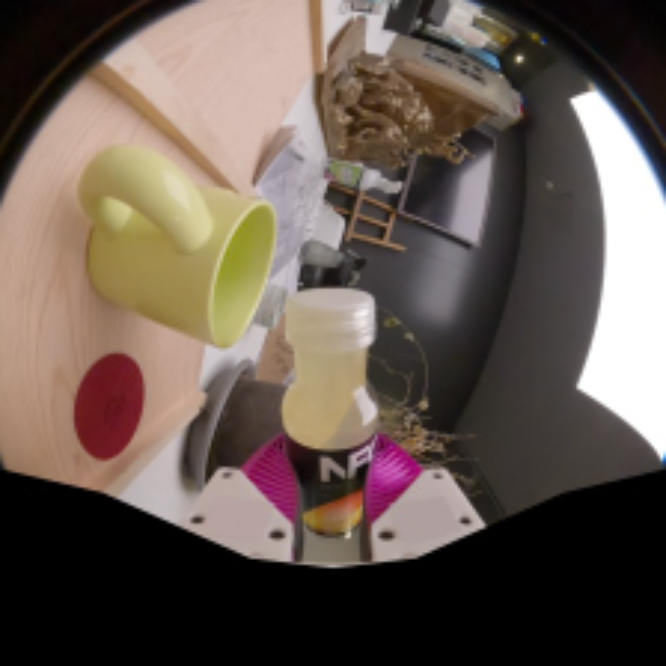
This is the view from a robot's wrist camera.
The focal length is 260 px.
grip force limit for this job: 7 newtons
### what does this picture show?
it's a fisheye view of a gripper clutching a capped bottle near a pale wooden surface with a mug on it.

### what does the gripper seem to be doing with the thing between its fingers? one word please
holding

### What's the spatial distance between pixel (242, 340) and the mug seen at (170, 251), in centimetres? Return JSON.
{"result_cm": 41.3}

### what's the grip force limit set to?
the grip force limit is 7 newtons.

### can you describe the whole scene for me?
a gripper with magenta fingers is holding a bottle with a white cap and a dark label. beside it there's a yellow-green mug and a dark red disc on a light wooden surface. the background is a cluttered room with dark walls, a small wooden ladder-like frame and some dried twigs.

